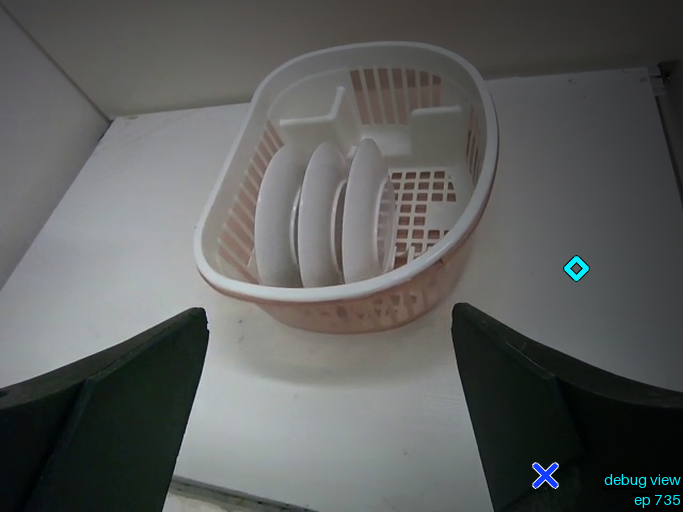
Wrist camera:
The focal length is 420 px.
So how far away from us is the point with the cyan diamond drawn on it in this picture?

20.3 inches

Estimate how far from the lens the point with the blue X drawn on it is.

3.2 inches

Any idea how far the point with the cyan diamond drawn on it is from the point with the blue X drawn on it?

19.8 inches

